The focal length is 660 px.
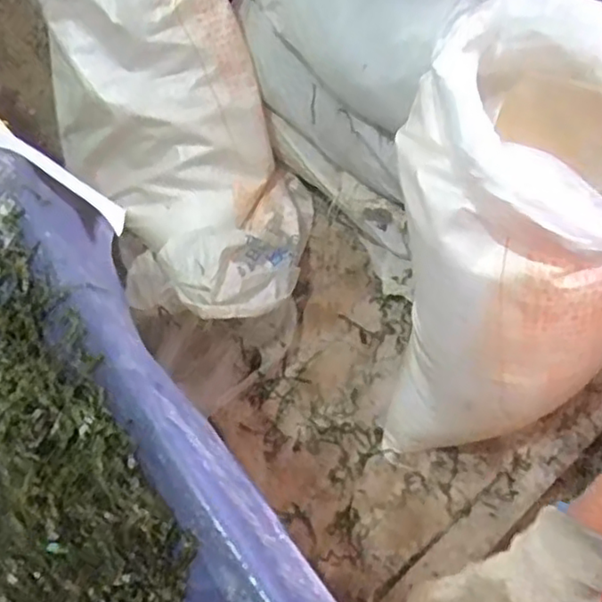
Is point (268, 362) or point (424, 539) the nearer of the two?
point (424, 539)

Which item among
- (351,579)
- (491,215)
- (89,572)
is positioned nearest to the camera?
(89,572)

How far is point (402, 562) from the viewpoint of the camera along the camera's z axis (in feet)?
3.59

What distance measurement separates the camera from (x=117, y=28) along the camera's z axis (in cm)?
109.8

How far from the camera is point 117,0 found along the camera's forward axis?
108.0cm

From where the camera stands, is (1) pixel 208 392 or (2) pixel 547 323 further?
(1) pixel 208 392

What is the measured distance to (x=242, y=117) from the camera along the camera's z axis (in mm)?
1204

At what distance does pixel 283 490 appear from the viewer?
1.16 m

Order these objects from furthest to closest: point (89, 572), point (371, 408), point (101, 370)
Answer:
1. point (371, 408)
2. point (101, 370)
3. point (89, 572)

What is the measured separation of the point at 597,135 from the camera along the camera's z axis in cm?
85.4

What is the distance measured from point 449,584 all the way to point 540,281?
0.55 metres

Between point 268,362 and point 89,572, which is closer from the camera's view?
point 89,572

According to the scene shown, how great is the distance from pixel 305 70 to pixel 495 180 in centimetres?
54.0

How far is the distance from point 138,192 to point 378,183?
451 mm

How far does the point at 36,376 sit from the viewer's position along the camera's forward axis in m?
0.51

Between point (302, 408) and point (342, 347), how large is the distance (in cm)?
13.9

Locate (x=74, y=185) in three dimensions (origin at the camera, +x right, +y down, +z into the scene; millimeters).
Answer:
(-241, -123, 709)

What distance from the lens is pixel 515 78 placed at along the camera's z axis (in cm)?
97.0

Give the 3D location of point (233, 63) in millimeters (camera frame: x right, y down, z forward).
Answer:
(-122, -431, 1178)

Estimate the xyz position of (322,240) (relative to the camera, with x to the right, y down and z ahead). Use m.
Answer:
(0.047, -0.127, 1.383)

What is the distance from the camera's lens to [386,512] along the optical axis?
1131 millimetres

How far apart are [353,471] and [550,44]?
752 mm

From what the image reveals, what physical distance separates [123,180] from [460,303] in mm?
737
